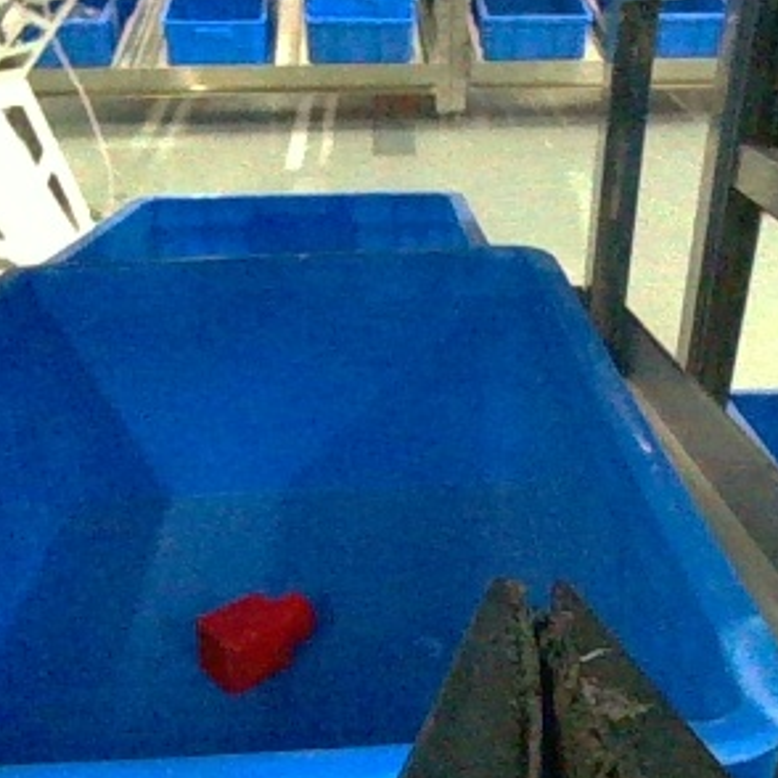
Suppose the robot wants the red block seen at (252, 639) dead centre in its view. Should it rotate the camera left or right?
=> left
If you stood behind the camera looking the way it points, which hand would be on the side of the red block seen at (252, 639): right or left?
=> left
